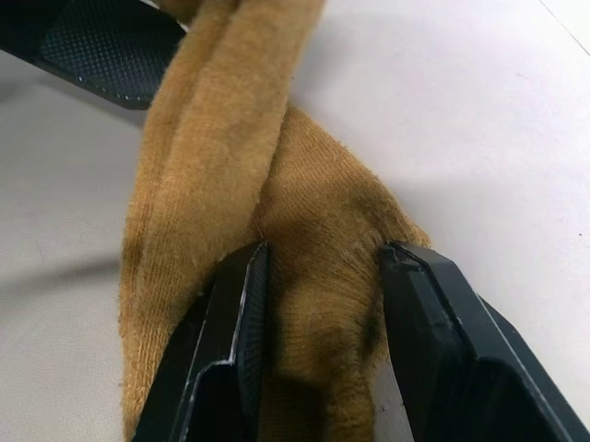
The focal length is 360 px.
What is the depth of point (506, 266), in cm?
11.8
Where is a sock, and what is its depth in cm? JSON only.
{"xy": [238, 169], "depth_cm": 8.9}
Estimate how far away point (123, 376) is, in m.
0.084
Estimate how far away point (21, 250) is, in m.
0.098
